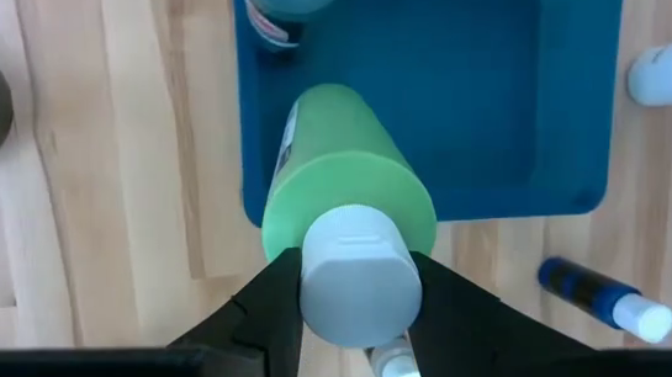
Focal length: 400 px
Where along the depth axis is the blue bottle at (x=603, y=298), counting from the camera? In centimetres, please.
approx. 29.9 centimetres

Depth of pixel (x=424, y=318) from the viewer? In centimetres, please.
approx. 8.7 centimetres

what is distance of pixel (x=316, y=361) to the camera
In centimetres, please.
approx. 34.2 centimetres

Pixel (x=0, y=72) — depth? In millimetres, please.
approx. 272 millimetres

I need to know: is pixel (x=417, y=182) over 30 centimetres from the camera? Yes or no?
no

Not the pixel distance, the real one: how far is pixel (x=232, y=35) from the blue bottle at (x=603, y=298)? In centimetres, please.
approx. 33.7 centimetres

